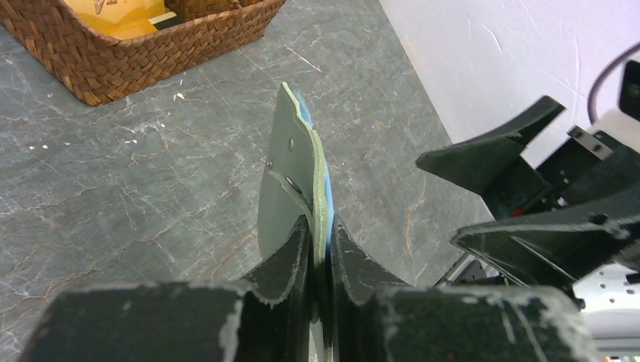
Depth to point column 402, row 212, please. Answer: That's 50.7 centimeters.
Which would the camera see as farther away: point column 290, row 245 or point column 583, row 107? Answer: It's point column 583, row 107.
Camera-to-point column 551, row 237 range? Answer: Approximately 20.0 centimeters.
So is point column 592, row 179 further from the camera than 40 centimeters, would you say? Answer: no
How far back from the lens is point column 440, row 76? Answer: About 76.4 centimeters from the camera.
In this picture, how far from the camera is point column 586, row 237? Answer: Its depth is about 19.8 centimeters.
